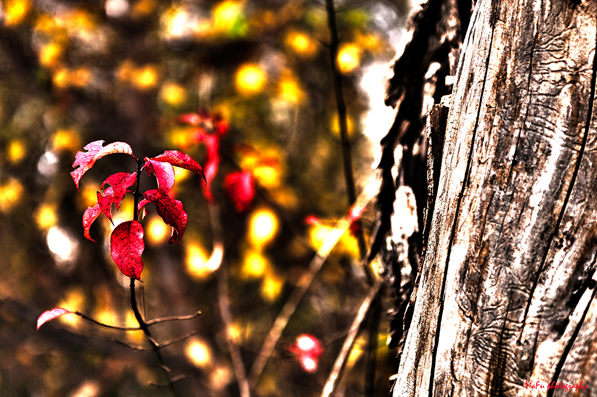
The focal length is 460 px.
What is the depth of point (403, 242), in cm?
46.7
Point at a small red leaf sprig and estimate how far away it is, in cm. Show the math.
Pixel: (119, 189)
Endpoints: (126, 144), (136, 279)
Size in the image = sqrt((136 - 126)^2 + (279 - 144)^2) = 135 px
Actual size ≈ 11.2 cm
Depth = focal length * actual size / size in the image = 460 * 11.2 / 135 = 38.2 cm
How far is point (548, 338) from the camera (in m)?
0.33
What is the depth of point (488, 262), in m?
0.35
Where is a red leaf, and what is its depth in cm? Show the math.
Pixel: (95, 156)
Endpoints: (70, 172), (123, 142)
Size in the image = sqrt((123 - 70)^2 + (172 - 142)^2) = 61 px
Actual size ≈ 4.9 cm
Depth = focal length * actual size / size in the image = 460 * 4.9 / 61 = 37.0 cm
